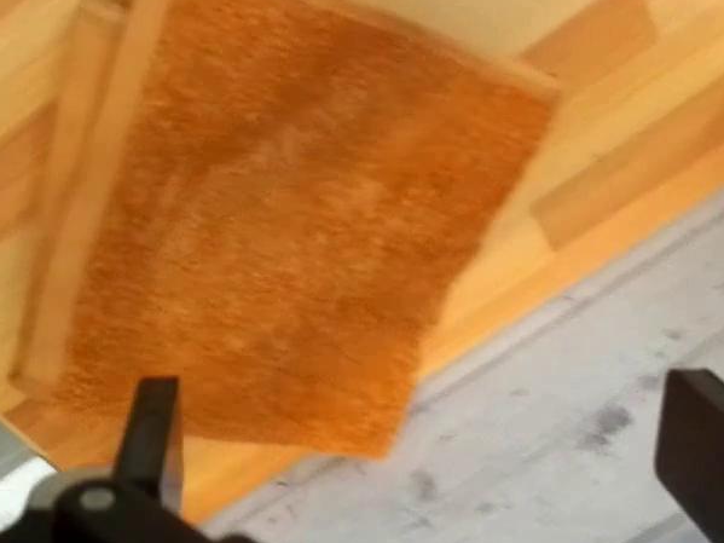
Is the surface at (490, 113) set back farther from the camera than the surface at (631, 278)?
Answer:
no
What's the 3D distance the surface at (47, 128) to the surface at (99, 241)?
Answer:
4.6 centimeters
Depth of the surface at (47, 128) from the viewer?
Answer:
30.6 centimeters
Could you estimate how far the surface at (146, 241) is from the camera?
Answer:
33.2 centimeters
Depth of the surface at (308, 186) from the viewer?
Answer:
33.4 centimeters
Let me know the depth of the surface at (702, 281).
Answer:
37.8 centimeters
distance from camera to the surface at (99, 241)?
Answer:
32.8 centimeters
